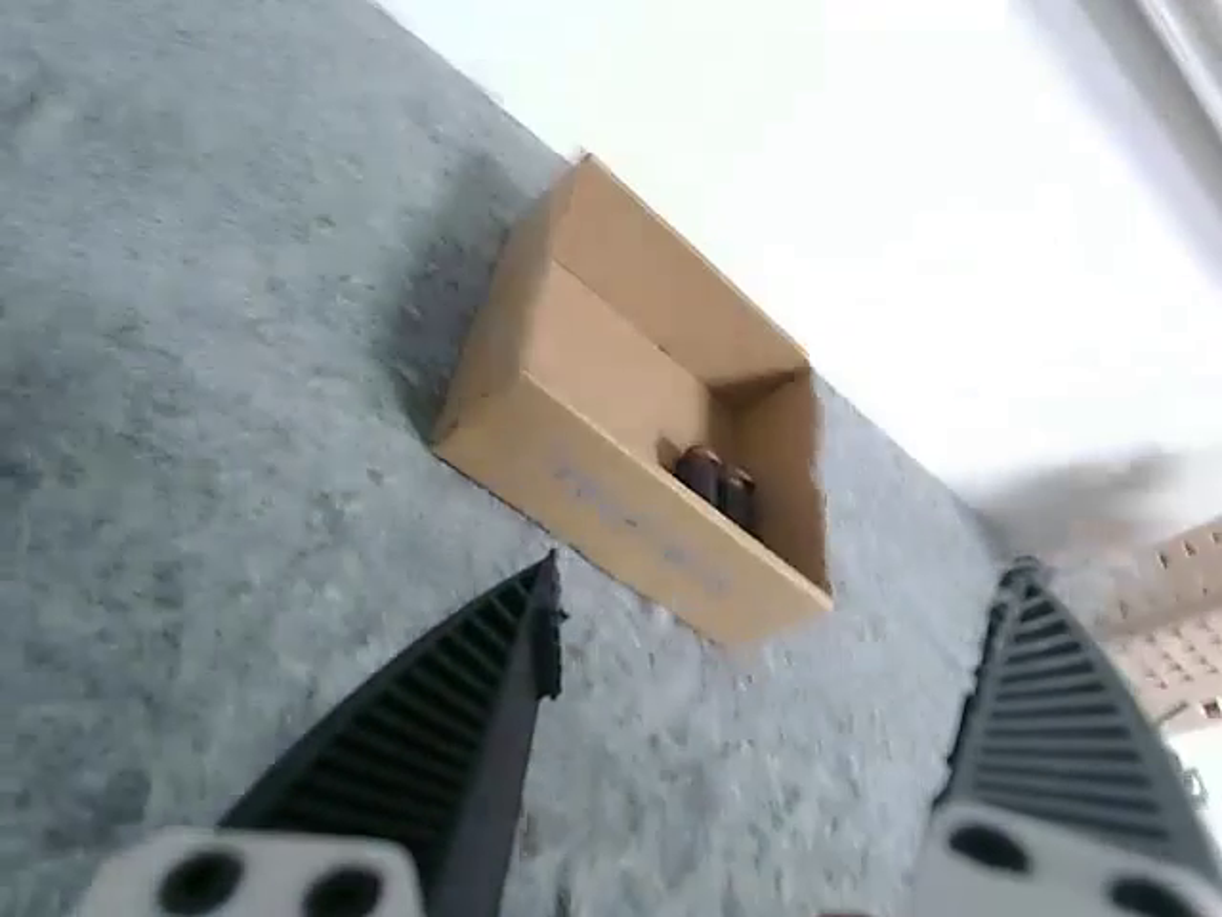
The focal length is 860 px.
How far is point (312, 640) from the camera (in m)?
0.23
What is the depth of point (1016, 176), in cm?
46.4
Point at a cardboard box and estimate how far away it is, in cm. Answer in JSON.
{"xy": [514, 392], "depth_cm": 26.3}
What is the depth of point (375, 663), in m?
0.23
